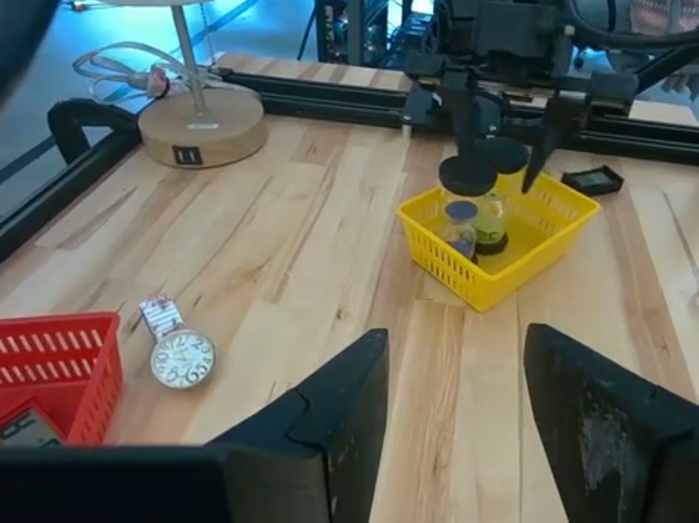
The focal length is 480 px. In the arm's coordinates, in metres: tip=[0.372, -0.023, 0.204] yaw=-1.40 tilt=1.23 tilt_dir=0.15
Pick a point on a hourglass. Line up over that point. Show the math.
Hourglass: at (470, 213)
Where the gripper would land: below the image
Error right in the image ≈ 0.039 m
Error up in the image ≈ 0.251 m
Image right, in the arm's axes = (cos(yaw), sin(yaw)) = (cos(-1.40), sin(-1.40)) = (0.170, -0.985)
Image up, in the arm's axes = (-sin(yaw), cos(yaw)) = (0.985, 0.170)
Move = error right × image right + error up × image up = 0.039 × (0.170, -0.985) + 0.251 × (0.985, 0.170) = (0.254, 0.004) m
New position = tip + move = (0.372, -0.023) + (0.254, 0.004) = (0.626, -0.019) m
Distance to move = √(0.254² + 0.004²) = 0.254 m
Lined up before the move (within 0.02 m)? 0.254 ≥ 0.02, so no
